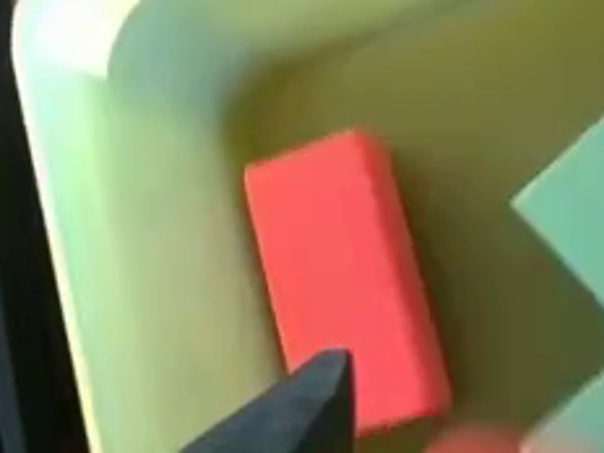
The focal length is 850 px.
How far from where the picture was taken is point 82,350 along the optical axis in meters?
0.15

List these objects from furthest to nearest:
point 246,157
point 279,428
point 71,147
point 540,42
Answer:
1. point 246,157
2. point 540,42
3. point 71,147
4. point 279,428

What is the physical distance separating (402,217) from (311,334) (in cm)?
3.1

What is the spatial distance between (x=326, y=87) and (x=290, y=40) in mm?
15

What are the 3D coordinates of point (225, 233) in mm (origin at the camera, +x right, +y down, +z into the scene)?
(-16, 1, 187)

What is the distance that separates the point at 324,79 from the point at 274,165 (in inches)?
1.32

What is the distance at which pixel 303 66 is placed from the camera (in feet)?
0.65

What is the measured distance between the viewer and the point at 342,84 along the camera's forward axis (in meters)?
0.20

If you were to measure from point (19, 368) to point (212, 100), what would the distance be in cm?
8.4

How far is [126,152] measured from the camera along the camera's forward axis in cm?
16.7

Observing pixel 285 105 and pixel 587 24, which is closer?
pixel 587 24

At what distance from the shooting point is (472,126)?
18.4 cm

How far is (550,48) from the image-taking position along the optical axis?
0.582ft

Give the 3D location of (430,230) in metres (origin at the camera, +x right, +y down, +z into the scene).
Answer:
(0.029, 0.001, 0.186)

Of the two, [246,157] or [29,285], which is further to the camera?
[29,285]

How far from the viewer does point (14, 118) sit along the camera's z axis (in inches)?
9.44

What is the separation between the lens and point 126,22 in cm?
16.4

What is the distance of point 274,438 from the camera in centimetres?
7.8

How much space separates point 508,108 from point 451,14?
26 millimetres

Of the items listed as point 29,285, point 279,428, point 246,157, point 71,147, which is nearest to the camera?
point 279,428

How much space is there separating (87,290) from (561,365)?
9.3 cm

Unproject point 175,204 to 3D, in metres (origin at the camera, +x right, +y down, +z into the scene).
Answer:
(-0.025, -0.004, 0.177)

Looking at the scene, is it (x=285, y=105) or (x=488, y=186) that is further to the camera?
(x=285, y=105)
